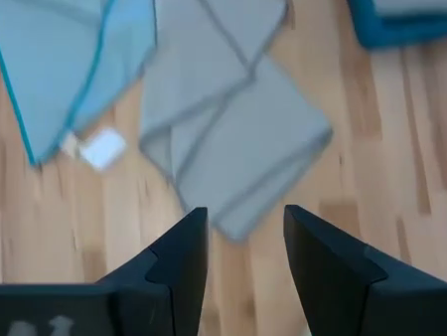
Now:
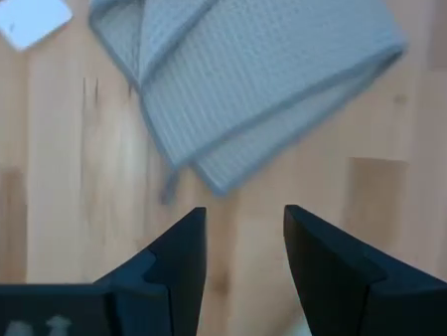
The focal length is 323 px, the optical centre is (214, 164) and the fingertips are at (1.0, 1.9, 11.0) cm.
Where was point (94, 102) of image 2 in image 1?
[146, 194]
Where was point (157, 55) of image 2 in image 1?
[183, 156]
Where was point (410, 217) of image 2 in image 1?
[371, 238]
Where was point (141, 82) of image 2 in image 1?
[175, 175]
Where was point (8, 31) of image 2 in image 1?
[90, 161]
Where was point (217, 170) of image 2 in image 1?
[231, 226]
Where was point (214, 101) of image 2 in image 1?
[222, 181]
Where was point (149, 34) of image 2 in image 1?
[176, 148]
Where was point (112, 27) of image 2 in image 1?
[153, 148]
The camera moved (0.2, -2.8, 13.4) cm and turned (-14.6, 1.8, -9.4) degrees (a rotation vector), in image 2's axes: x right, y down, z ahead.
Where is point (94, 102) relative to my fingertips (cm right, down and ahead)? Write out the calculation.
Match in image 1: (146, 194)
Lens distortion: small
With the camera's turn undone = (146, 194) rotated by (14.6, -1.8, 9.4) degrees = (137, 99)
Parallax in x = 137 − 94 = 43 px
Pixels from centre = 137 − 214 = -77 px
Depth = (focal length × move right − pixels from centre × move ahead) / parallax = (323 × 0.2 − (-77) × 13.4) / 43 = (64.6 − (-1031.8)) / 43 = 1096.4 / 43 = 25.5 cm
Right of the camera = (x − centre x) × depth / focal length = (94 − 214) × 25.5 / 323 = -9.5 cm
Down from the camera = (y − centre y) × depth / focal length = (102 − 164) × 25.5 / 323 = -4.9 cm
Offset = (right, down, depth) − fingertips = (-9.5, -4.9, 25.5) − (1.0, 1.9, 11.0) = (-10.5, -6.8, 14.5) cm
Between the fingers? no
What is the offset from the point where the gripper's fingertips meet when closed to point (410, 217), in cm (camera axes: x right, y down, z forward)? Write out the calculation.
Match in image 1: (371, 238)
Lens distortion: small
With the camera's turn undone = (371, 238) rotated by (14.6, -1.8, 9.4) degrees = (347, 177)
Parallax in x = 347 − 410 = -63 px
Pixels from centre = 347 − 214 = 133 px
Depth = (focal length × move right − pixels from centre × move ahead) / parallax = (323 × 0.2 − 133 × 13.4) / (-63) = (64.6 − 1782.2) / (-63) = -1717.6 / (-63) = 27.3 cm
Right of the camera ≈ 16.8 cm
Down from the camera ≈ 4.5 cm
Offset = (right, down, depth) − fingertips = (16.8, 4.5, 27.3) − (1.0, 1.9, 11.0) = (15.8, 2.6, 16.3) cm
Between the fingers? no
